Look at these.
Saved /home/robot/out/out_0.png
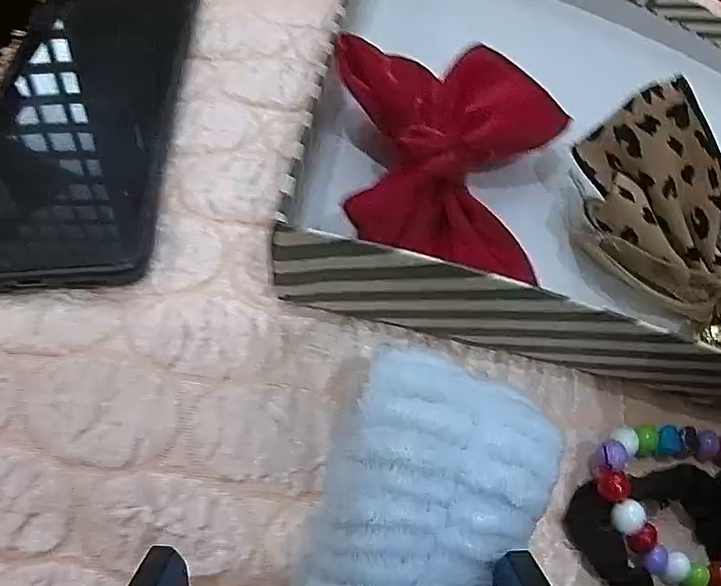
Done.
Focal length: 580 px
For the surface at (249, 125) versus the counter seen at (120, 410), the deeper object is the surface at (249, 125).
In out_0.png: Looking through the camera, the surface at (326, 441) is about 146 mm away.
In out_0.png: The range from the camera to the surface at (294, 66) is 215 mm.
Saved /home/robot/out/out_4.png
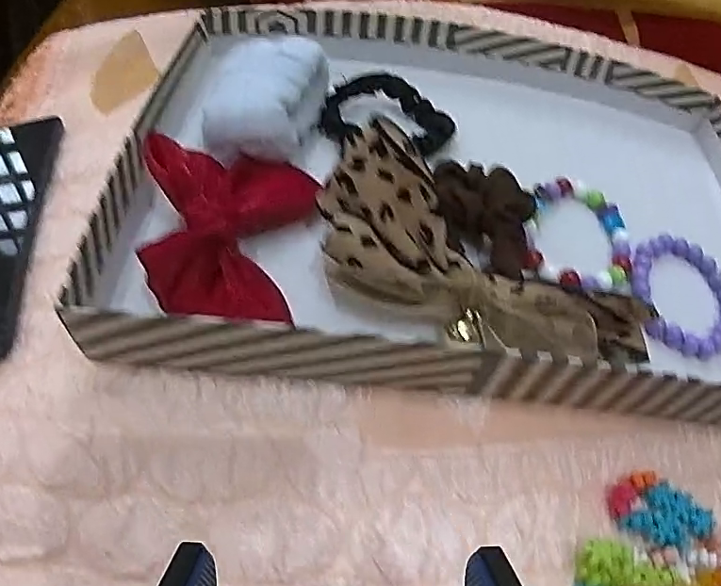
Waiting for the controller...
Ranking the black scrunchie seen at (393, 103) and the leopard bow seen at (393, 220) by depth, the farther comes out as the black scrunchie.
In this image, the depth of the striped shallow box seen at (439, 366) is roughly 191 mm.
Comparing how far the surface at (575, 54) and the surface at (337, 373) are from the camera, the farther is the surface at (575, 54).
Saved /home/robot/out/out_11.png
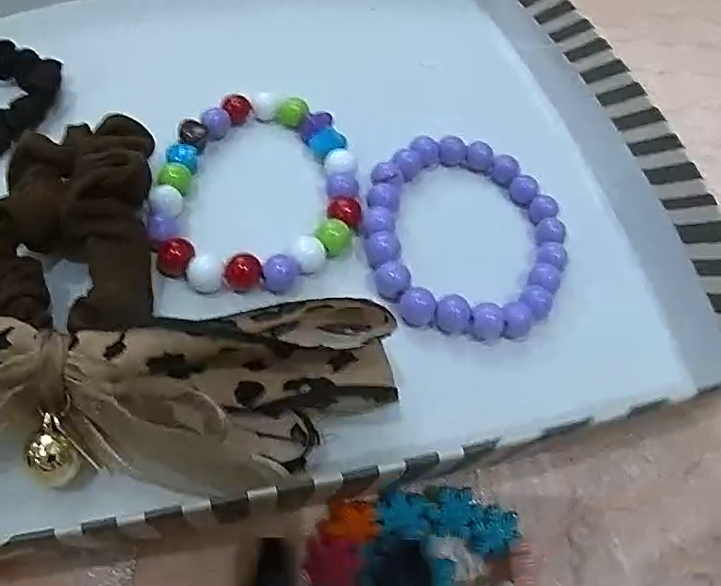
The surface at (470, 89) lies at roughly 199 mm from the camera.
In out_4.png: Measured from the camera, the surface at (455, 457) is 196 mm away.
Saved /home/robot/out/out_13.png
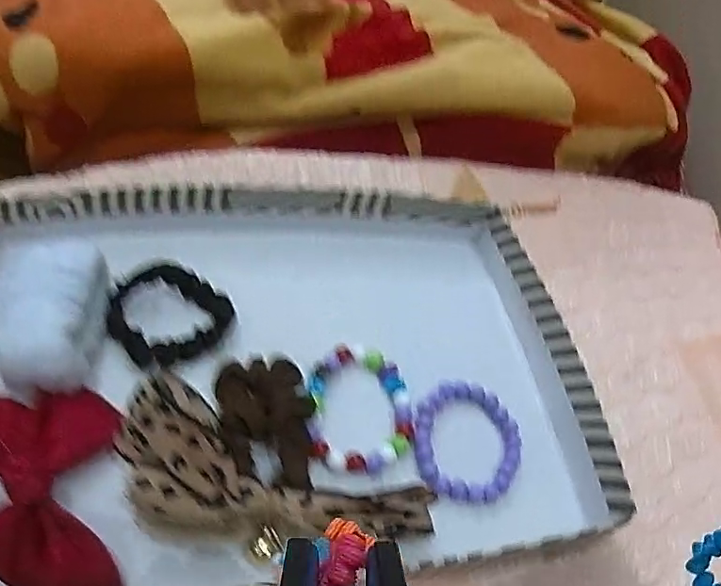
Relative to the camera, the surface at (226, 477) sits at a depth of 219 mm.
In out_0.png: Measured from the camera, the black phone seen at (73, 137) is 177 mm away.
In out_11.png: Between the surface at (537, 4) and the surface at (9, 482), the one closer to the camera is the surface at (9, 482).
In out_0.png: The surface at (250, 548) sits 130 mm from the camera.
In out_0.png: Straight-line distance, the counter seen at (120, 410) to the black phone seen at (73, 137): 99 mm.
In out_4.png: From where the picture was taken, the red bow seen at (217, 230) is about 218 mm away.
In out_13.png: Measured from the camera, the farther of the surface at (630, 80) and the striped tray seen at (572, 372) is the surface at (630, 80).
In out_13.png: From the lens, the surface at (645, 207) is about 501 mm away.
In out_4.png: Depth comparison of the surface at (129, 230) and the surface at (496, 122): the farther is the surface at (496, 122).
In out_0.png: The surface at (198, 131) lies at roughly 192 mm from the camera.
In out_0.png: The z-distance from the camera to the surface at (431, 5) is 249 mm.
